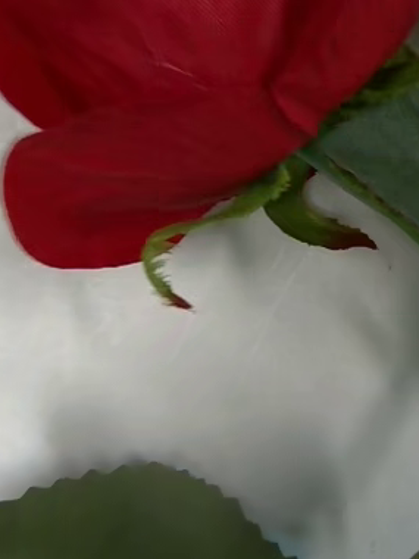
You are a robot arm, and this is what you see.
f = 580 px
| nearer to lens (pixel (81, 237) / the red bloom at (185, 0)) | red bloom at (185, 0) |
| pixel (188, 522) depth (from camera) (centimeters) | 14.2 |
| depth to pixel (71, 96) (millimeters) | 75 |
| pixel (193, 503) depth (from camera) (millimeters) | 145 |
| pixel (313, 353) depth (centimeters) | 14.2 |
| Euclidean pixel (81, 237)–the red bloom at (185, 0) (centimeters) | 4.5 |
